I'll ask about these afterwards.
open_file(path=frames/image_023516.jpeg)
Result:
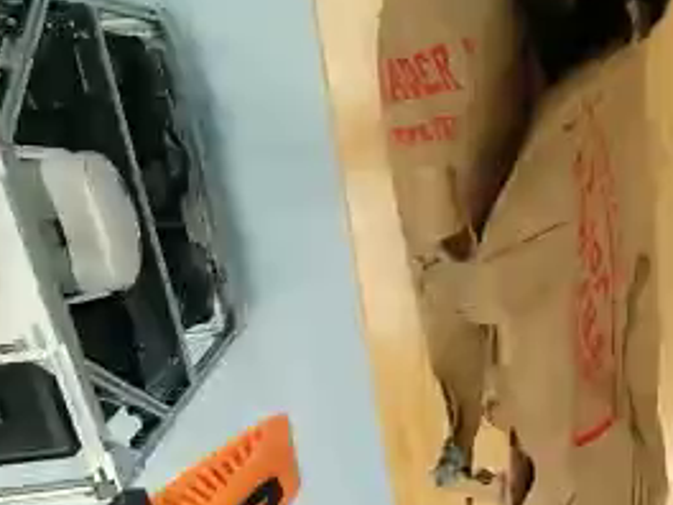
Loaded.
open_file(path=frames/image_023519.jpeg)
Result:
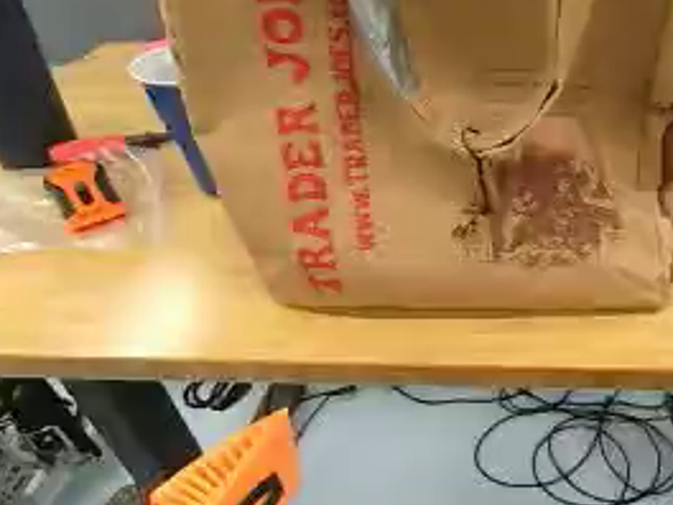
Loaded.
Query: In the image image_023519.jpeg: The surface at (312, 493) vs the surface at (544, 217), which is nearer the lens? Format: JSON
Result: {"estimate": "surface at (544, 217)"}
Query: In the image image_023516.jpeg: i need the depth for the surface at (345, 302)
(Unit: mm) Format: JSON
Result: {"estimate_mm": 1222}
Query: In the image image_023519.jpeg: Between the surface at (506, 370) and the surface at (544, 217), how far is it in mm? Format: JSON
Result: {"estimate_mm": 106}
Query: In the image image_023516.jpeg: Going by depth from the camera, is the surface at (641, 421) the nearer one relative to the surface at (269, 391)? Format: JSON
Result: {"estimate": true}
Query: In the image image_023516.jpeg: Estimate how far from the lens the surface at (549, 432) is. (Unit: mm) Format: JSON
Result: {"estimate_mm": 207}
